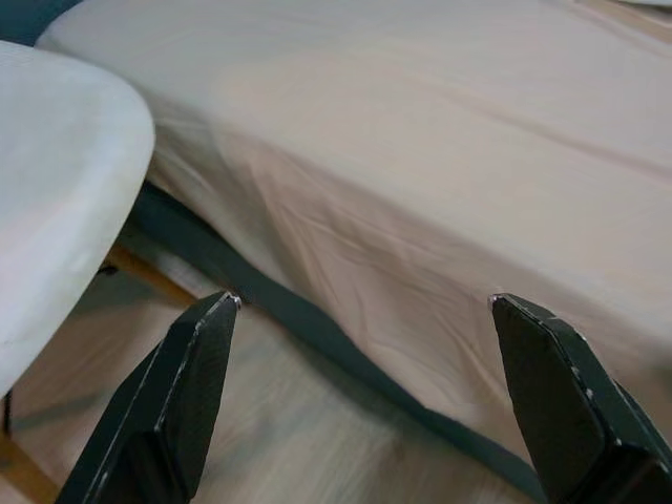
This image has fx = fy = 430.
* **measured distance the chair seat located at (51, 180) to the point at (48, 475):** 46.7 cm
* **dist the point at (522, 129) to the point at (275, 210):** 22.1 cm
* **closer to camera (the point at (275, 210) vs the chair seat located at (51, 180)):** the chair seat located at (51, 180)
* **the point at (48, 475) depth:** 55.0 cm
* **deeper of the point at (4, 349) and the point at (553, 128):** the point at (553, 128)
